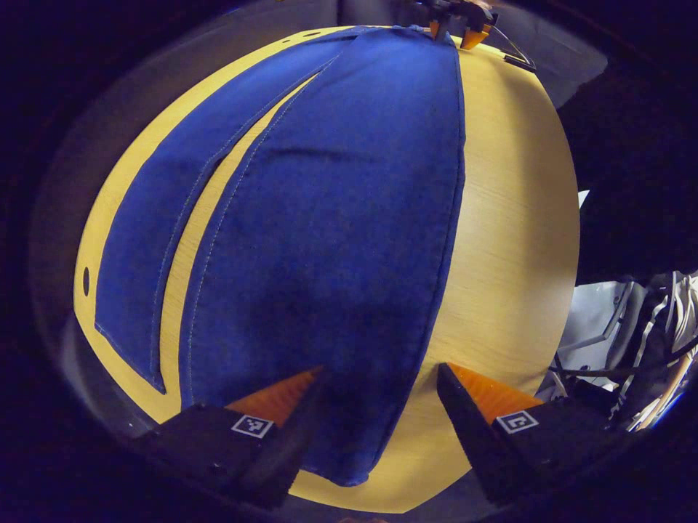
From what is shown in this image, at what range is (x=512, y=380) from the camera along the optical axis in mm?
105

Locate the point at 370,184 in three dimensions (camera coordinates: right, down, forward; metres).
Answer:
(0.013, -0.056, 0.141)

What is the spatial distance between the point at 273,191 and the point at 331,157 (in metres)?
0.05

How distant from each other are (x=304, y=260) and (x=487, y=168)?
0.481 ft

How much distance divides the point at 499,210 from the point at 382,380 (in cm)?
14.3

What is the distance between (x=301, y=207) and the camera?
14.2 centimetres

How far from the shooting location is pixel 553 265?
113 mm

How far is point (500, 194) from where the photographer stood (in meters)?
0.13

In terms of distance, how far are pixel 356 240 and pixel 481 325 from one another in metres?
0.10

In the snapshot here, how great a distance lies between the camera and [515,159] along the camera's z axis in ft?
0.43

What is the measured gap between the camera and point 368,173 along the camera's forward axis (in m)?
0.14

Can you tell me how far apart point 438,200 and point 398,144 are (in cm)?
5.6

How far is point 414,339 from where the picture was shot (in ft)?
0.39

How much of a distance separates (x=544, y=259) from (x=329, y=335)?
151 mm

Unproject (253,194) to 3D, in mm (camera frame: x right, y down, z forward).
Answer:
(-69, -54, 150)

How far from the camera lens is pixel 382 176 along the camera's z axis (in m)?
0.14

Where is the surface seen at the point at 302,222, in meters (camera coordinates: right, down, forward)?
(-0.029, -0.027, 0.140)

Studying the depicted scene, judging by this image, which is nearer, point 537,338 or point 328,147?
point 537,338

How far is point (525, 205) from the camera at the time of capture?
0.12m
